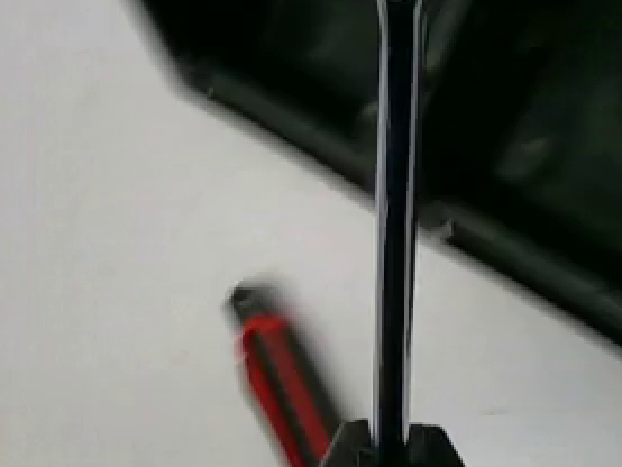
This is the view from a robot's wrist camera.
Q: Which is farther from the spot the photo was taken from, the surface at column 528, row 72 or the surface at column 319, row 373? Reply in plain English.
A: The more distant is the surface at column 319, row 373.
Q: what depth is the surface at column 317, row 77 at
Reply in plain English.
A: The surface at column 317, row 77 sits about 36.7 centimetres away.
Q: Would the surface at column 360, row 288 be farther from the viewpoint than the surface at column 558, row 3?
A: Yep
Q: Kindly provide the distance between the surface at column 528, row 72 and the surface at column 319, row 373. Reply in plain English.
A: Somewhere around 15.5 centimetres.
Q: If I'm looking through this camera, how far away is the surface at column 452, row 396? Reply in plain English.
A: Estimated at 35.1 centimetres.
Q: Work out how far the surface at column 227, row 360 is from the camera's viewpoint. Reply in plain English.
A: Depth: 41.0 centimetres.
